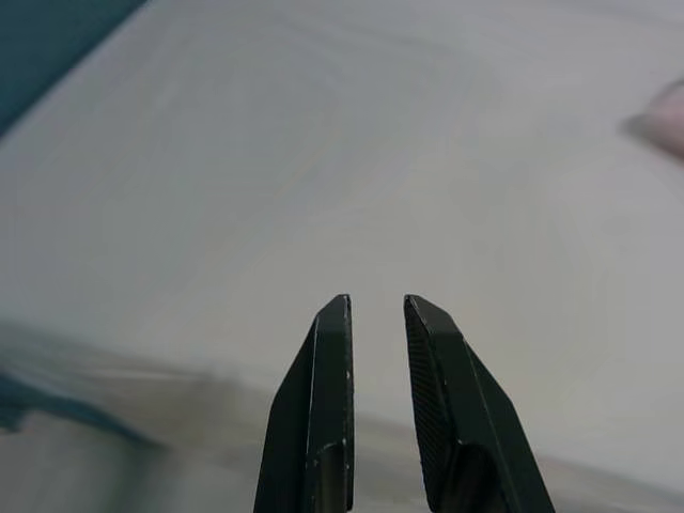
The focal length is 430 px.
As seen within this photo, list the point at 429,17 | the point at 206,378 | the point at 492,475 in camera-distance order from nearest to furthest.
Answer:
the point at 492,475
the point at 206,378
the point at 429,17

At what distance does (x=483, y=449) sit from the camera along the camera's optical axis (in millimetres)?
65

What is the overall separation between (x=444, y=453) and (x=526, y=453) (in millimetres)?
13

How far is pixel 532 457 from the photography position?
0.214 ft

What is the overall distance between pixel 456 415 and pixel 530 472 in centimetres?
1.3

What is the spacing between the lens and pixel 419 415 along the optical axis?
88 millimetres

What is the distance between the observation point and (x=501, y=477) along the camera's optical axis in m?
0.061

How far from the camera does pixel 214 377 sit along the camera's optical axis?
357mm

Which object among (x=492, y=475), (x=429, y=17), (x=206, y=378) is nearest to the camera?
(x=492, y=475)

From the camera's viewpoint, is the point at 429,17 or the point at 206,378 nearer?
the point at 206,378

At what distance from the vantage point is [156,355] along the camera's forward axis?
37.2 centimetres

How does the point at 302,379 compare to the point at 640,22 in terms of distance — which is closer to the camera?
the point at 302,379

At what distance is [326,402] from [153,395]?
379 mm

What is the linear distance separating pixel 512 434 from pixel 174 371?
1.163ft

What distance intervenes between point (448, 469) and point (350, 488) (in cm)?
1.7

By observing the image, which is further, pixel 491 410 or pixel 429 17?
pixel 429 17

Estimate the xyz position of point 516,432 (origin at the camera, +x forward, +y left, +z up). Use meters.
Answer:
(0.069, -0.028, -0.028)

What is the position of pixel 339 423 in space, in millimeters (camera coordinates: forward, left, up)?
(68, 1, -27)

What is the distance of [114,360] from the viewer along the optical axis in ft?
1.267

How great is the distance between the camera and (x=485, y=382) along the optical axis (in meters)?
0.077

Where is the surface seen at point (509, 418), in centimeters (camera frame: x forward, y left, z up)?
(7.1, -2.7, -2.7)

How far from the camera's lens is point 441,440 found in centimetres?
7.2
